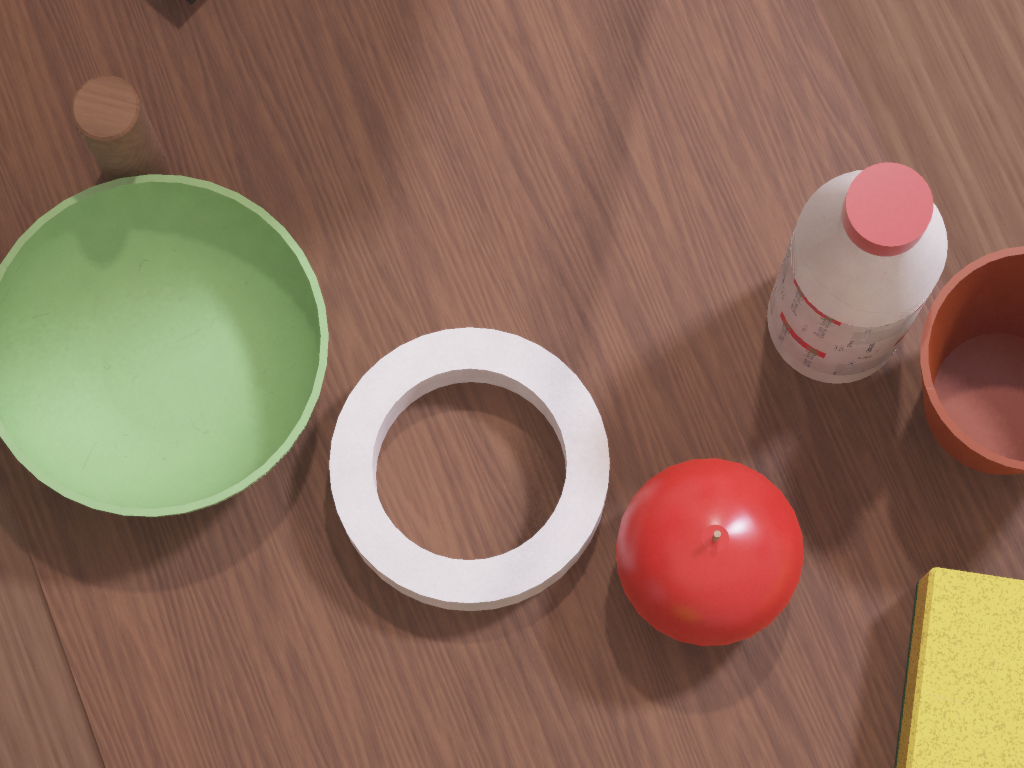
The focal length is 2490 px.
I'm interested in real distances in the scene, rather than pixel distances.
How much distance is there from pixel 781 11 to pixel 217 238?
0.828 feet

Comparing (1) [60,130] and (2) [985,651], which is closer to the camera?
(2) [985,651]

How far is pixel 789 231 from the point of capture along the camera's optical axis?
1.014m

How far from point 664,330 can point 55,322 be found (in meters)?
0.245

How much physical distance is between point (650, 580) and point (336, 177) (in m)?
0.221

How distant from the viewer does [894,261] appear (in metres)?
0.869

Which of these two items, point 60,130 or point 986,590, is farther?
point 60,130

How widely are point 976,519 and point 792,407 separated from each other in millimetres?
85

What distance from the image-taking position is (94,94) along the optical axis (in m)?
0.945

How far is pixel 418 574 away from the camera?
0.960 m

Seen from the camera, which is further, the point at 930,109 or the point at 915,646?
the point at 930,109

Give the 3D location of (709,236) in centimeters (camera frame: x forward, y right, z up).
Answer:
(101.4, 8.0, 6.0)

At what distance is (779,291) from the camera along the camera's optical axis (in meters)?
0.957

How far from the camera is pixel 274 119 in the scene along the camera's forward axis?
102.6 centimetres

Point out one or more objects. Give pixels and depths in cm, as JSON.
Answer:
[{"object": "bowl", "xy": [157, 345], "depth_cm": 100.2}, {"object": "bottle", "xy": [856, 273], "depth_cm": 87.7}]

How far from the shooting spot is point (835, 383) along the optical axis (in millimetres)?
1000

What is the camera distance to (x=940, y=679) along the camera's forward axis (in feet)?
3.075

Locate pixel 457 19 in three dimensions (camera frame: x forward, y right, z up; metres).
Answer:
(1.035, -0.023, 0.152)
